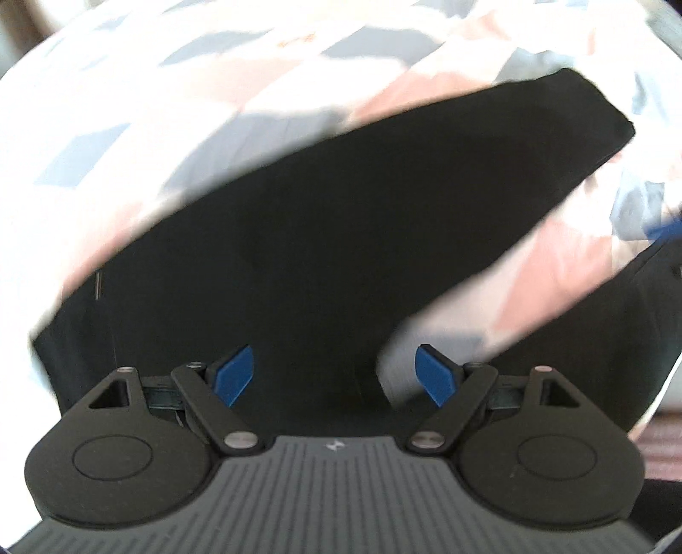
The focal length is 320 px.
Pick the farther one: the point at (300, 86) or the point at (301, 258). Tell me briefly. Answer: It's the point at (300, 86).
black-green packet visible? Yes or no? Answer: no
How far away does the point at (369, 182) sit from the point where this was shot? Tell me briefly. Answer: About 266 mm.
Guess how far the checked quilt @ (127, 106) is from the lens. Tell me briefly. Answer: About 329 mm.
